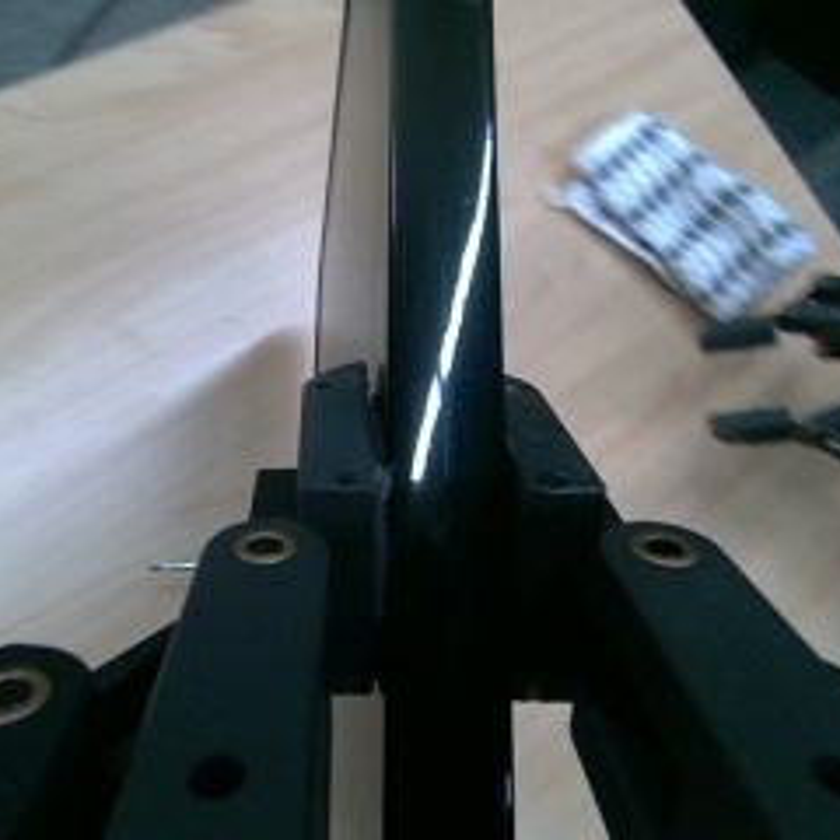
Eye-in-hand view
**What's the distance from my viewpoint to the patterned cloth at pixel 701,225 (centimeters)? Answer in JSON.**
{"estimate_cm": 48.7}

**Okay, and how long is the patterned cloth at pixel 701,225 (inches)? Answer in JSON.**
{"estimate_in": 5.8}

